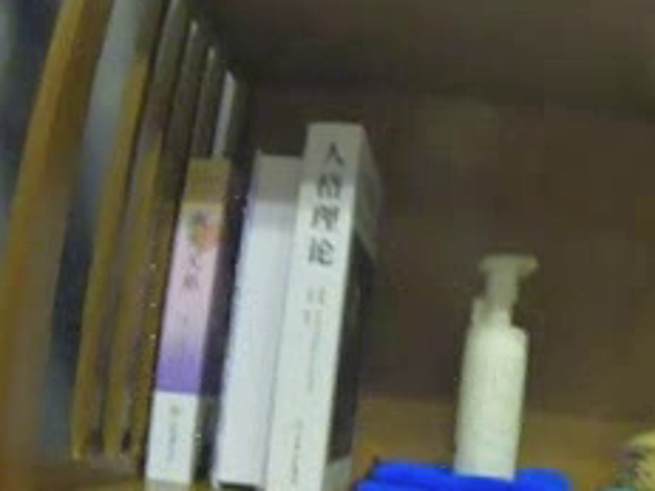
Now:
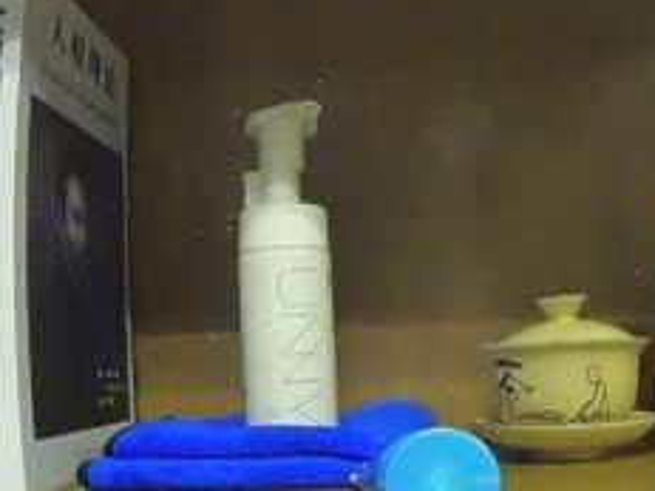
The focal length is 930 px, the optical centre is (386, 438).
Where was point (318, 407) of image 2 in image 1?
[505, 466]
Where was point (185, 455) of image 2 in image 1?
[425, 487]
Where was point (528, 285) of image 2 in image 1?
[650, 400]
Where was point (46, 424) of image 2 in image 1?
[331, 454]
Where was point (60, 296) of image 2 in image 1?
[344, 367]
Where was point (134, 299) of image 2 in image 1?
[368, 369]
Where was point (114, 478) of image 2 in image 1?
out of view
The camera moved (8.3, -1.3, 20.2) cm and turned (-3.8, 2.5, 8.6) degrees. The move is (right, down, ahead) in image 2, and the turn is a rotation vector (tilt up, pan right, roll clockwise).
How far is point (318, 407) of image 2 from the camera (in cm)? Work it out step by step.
Same point in image 1: (505, 466)
Lens distortion: small
With the camera's turn undone = (505, 466) rotated by (3.8, -2.5, -8.6) degrees = (462, 390)
Shift in x = 462 - 318 = 144 px
Pixels from centre = 462 - 386 = 76 px
Depth = (focal length * move right - pixels from centre * move ahead) / shift = (930 * 8.3 - 76 * 20.2) / 144 = (7719 - 1535.2) / 144 = 6183.8 / 144 = 42.9 cm
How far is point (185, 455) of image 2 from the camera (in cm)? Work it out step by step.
Same point in image 1: (425, 487)
Lens distortion: too large to triangulate
Estimated depth ≈ 37.8 cm
